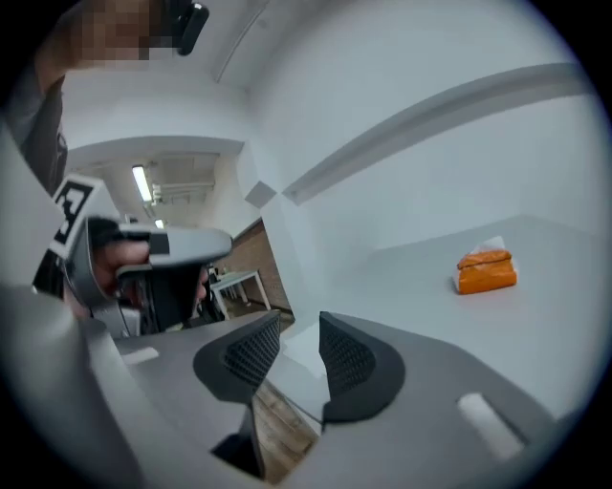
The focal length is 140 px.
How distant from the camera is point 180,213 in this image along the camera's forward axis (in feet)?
12.616

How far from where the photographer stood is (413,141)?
65.8 centimetres

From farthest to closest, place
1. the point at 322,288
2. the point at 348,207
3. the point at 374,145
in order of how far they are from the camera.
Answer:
the point at 322,288 > the point at 348,207 > the point at 374,145

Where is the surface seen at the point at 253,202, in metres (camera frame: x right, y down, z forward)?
(-0.567, -0.438, 1.539)

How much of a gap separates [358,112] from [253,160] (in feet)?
3.215

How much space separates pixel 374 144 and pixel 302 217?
0.898 meters

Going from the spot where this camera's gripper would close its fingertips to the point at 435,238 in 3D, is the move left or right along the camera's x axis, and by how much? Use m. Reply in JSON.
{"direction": "right", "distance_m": 0.827}

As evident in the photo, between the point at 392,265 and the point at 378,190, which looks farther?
the point at 378,190

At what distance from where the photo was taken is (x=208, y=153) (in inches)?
87.93

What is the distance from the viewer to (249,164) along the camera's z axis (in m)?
1.294

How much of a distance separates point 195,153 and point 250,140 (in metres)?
1.798

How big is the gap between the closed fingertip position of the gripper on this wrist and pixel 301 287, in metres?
1.359

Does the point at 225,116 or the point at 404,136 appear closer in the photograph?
the point at 404,136

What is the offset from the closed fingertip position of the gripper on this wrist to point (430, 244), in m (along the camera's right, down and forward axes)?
(0.748, -0.035, 0.579)

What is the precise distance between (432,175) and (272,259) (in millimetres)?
1978

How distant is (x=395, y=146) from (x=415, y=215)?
1.533 feet

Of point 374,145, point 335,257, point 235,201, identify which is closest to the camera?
point 374,145

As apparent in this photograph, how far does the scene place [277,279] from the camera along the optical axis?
2.061m

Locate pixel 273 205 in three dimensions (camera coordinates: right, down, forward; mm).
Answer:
(-319, -368, 1422)

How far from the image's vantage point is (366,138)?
792 millimetres

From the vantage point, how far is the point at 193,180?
8.892 ft

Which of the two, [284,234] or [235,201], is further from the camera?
[235,201]

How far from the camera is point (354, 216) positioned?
1.077 m

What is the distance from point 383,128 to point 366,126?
119mm

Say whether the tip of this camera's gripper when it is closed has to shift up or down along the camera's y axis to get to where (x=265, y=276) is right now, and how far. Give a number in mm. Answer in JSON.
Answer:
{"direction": "down", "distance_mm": 520}

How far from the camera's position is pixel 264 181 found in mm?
1245

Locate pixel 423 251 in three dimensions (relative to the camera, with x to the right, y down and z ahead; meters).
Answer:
(0.657, 0.054, 0.664)
